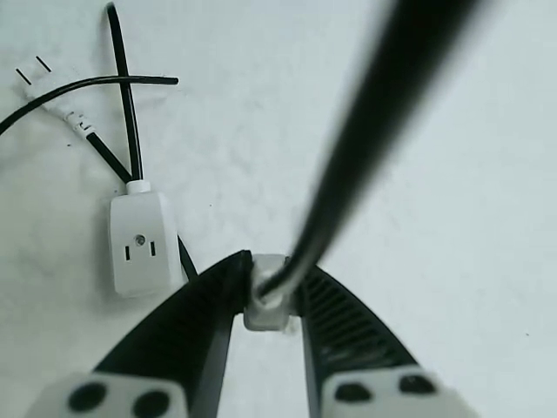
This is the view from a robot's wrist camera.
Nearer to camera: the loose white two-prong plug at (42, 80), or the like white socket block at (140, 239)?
the like white socket block

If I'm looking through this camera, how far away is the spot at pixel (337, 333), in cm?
9.5 centimeters

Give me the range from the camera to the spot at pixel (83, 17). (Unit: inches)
9.5 inches

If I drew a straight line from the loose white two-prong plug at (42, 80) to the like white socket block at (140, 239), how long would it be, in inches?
4.5 inches

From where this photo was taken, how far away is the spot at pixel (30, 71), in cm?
22.7 centimeters

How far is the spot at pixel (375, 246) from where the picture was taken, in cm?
22.7 centimeters

